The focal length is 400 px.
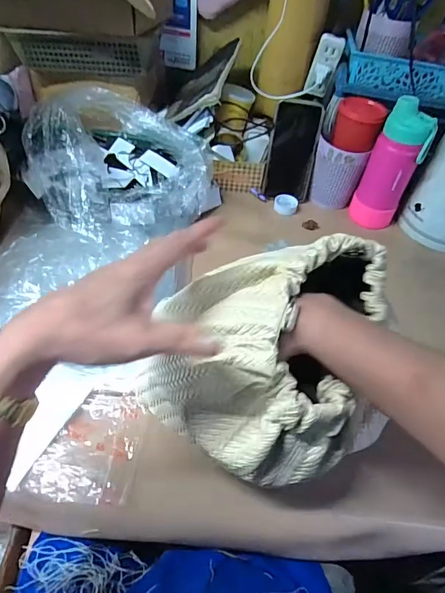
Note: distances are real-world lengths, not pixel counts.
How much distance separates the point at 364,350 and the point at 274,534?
0.956 feet

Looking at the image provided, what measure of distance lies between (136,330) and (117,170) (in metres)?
0.486

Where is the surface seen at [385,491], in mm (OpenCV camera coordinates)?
(174, 209, 427)

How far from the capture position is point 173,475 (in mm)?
432

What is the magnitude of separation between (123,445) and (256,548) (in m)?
0.188

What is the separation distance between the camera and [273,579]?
1.337 ft

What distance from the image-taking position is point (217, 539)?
0.433 meters

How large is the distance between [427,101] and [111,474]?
74.6cm

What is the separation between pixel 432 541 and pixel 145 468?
0.313m

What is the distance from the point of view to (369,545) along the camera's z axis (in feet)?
1.438

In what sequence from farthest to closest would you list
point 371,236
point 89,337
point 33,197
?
point 371,236 > point 33,197 > point 89,337

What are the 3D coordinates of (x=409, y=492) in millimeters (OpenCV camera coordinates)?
(196, 206, 418)

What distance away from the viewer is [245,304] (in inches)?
11.72

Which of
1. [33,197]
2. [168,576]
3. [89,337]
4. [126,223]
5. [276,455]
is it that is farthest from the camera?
[33,197]

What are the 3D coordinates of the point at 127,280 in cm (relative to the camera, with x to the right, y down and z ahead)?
(-6.0, -1.0, 25.2)

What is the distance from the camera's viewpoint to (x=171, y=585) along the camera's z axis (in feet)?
1.263

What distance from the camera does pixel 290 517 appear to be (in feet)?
1.452

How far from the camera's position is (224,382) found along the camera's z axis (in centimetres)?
29.5

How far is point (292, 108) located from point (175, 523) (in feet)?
3.087

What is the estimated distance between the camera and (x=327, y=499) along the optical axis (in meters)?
0.441

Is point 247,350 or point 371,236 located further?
point 371,236

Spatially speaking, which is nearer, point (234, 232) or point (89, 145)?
point (89, 145)

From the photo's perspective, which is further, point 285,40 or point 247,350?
point 285,40
